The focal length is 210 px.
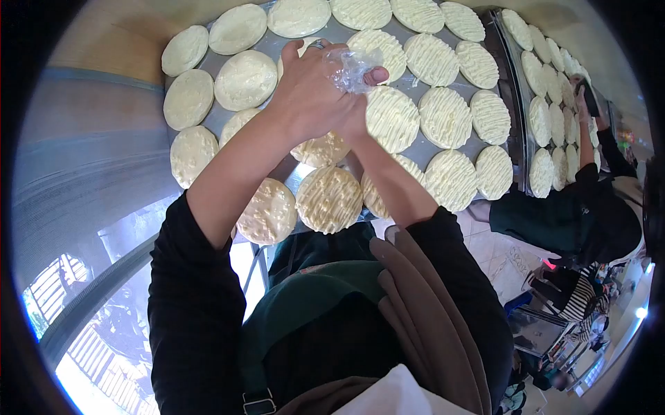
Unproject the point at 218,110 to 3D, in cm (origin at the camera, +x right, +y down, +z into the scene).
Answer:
(-26.5, -22.3, 38.4)

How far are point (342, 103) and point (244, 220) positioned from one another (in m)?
0.362

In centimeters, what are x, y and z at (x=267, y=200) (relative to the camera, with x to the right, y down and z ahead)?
(-14.8, -2.0, 44.0)

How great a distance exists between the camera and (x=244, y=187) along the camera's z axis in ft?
0.592

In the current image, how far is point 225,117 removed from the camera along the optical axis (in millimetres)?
386

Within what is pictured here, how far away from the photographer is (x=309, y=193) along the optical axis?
43.9 centimetres

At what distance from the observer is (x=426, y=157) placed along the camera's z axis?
45.2 centimetres

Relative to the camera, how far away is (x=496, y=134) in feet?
1.356

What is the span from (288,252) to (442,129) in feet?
1.724

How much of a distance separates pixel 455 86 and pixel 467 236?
1.191 metres

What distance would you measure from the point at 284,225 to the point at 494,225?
967 mm

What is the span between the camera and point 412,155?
448mm

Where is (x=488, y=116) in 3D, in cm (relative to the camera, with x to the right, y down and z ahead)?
(38.9, -24.1, 40.2)

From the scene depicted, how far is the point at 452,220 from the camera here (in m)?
0.314

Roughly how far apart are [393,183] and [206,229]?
27.1 cm

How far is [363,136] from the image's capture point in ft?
1.059

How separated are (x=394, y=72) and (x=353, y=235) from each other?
451 millimetres

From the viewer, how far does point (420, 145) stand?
447 mm
